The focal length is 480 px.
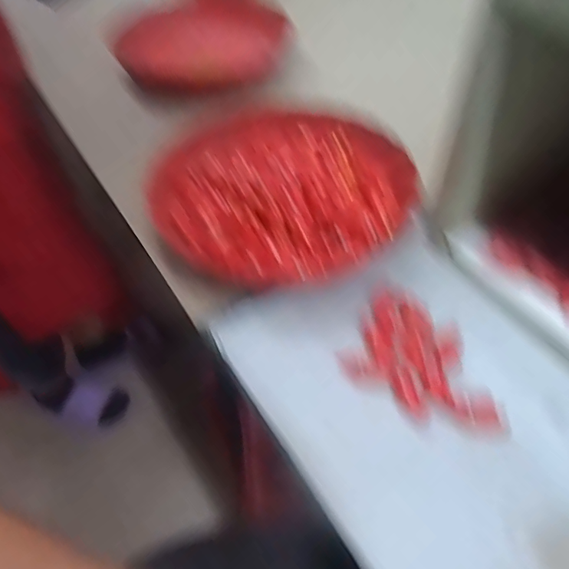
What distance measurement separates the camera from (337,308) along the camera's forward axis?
15.74 inches

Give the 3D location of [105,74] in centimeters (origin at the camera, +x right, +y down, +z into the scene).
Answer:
(-26.3, -30.8, 71.1)

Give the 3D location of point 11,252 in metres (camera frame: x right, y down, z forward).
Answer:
(-0.381, -0.044, 0.674)

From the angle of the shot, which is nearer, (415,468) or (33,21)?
(415,468)

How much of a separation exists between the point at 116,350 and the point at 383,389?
95.2 cm

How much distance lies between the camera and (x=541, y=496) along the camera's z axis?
0.316 metres

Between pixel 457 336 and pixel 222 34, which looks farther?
pixel 222 34

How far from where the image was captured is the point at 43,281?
2.440ft

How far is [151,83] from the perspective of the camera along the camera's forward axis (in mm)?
720

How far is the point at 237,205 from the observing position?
44.0cm

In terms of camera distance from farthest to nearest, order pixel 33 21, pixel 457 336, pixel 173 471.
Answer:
pixel 173 471
pixel 33 21
pixel 457 336

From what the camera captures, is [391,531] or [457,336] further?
[457,336]

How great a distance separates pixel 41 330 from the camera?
0.796 meters

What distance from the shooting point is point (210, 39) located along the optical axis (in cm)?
79.4

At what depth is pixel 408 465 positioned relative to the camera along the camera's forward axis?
349 mm

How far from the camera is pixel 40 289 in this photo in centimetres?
74.8

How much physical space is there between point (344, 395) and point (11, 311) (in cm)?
59.9

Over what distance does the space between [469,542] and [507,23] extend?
1.080 ft

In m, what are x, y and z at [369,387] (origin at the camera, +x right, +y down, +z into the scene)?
(0.065, 0.079, 0.370)

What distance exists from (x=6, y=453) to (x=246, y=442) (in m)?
0.711

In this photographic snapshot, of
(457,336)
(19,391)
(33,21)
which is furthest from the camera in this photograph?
(19,391)

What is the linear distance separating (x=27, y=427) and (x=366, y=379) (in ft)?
3.407

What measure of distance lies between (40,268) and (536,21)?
0.689 metres
